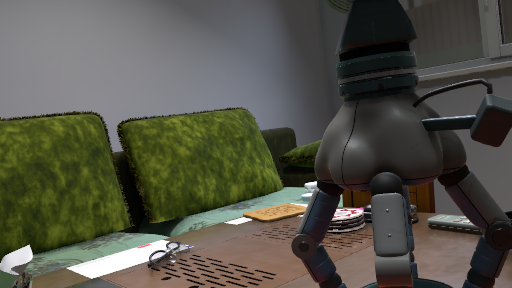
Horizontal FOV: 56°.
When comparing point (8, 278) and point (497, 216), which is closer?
point (497, 216)

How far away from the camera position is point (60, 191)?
1.779m

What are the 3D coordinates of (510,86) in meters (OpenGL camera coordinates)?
(1.338, 0.302, -2.545)

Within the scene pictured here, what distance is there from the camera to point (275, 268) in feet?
2.471

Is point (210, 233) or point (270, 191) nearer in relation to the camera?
point (210, 233)

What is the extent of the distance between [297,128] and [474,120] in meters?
2.974

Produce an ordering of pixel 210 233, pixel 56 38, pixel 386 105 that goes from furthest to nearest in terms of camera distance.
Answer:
pixel 56 38 > pixel 210 233 > pixel 386 105

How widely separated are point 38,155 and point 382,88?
169.9 centimetres

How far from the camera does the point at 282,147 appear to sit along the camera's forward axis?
2876 millimetres

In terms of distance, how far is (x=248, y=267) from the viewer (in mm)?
776

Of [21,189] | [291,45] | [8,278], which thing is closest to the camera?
[8,278]

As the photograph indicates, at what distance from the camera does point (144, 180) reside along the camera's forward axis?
81.18 inches

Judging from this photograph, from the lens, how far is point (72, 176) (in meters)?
1.830

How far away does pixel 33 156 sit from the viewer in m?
1.775

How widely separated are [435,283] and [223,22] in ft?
8.731

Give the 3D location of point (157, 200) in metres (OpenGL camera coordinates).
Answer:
(-0.414, -0.237, -2.033)

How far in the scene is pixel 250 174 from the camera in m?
2.285

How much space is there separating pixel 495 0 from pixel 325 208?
105.73 inches

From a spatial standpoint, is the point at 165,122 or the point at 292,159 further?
the point at 292,159

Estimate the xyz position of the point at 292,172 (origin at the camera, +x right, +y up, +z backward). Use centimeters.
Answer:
(20.3, -15.9, -269.6)

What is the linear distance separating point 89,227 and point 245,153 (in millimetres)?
810

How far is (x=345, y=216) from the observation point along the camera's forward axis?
923mm

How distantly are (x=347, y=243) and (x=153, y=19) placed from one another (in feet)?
6.790
